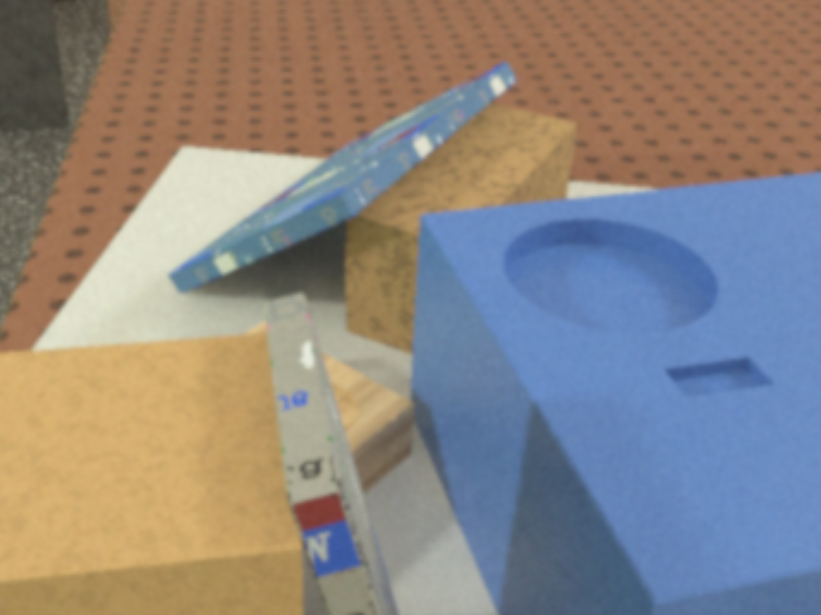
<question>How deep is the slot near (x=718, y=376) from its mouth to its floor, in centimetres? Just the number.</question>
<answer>0.3</answer>
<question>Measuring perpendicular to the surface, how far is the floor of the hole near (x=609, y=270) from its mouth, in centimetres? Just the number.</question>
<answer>0.7</answer>
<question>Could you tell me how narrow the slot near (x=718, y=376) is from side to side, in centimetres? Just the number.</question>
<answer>0.8</answer>
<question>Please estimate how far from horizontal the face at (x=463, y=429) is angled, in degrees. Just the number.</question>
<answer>90</answer>
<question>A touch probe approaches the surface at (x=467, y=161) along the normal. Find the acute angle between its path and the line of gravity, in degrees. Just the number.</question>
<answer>0</answer>
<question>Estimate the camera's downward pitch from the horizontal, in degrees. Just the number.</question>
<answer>35</answer>
